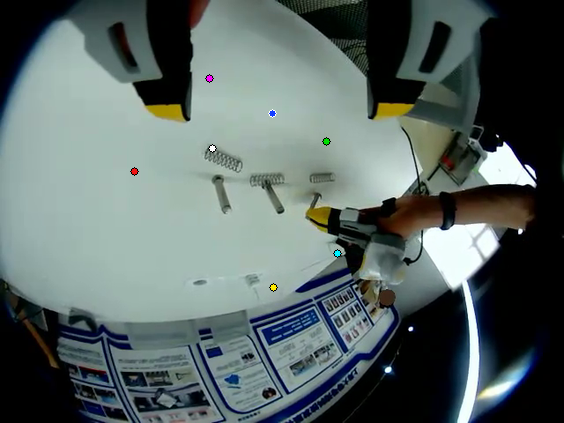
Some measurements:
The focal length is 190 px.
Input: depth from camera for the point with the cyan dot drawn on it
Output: approximately 32.7 inches
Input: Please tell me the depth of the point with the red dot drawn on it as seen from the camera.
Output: approximately 6.8 inches
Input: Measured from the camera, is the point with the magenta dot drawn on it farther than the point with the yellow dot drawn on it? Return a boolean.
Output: false
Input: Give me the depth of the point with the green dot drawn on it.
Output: approximately 10.8 inches
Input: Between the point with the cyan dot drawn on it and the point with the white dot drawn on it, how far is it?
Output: approximately 30.7 inches
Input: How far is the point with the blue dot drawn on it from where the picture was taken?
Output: approximately 8.0 inches
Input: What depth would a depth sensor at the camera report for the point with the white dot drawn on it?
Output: approximately 7.9 inches
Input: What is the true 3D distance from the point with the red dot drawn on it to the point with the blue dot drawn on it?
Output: approximately 7.2 inches
